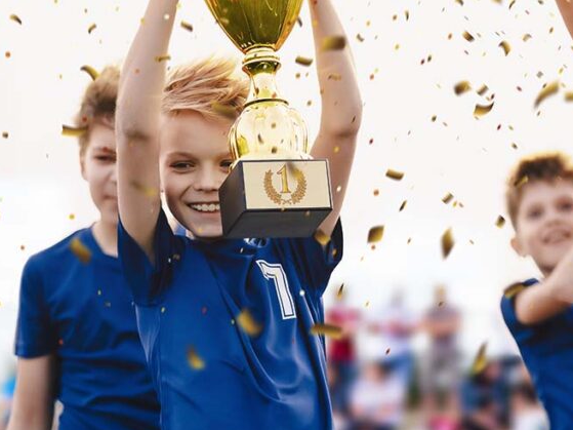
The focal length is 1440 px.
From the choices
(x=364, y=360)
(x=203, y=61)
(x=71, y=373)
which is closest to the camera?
(x=203, y=61)

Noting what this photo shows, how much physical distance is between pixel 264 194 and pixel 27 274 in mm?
1771

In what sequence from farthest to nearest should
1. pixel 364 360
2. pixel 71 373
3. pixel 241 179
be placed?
1. pixel 364 360
2. pixel 71 373
3. pixel 241 179

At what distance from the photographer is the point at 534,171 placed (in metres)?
5.10

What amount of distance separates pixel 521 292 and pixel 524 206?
0.36 metres

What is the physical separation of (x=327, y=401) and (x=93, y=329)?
1205 mm

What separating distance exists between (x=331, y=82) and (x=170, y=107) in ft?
1.24

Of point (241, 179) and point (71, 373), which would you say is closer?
point (241, 179)

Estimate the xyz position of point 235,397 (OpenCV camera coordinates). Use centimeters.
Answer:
(-11, 39, 310)

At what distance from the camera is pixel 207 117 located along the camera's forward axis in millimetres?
3352

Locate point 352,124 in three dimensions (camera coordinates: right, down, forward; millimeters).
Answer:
(151, -208, 3325)

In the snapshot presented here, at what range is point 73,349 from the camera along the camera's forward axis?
431 cm

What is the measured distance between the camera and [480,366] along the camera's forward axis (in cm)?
349

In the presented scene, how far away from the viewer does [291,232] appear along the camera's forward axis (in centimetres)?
302

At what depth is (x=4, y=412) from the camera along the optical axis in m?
9.26

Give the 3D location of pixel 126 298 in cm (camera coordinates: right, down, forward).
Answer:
(-47, 25, 425)

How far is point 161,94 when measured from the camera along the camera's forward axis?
309 centimetres

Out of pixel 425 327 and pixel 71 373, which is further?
pixel 425 327

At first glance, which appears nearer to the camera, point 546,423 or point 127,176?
point 127,176

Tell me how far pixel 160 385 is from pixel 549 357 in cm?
185

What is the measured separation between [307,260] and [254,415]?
0.47m

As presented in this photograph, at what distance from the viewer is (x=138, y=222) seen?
10.4 ft

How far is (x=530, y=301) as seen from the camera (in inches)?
186
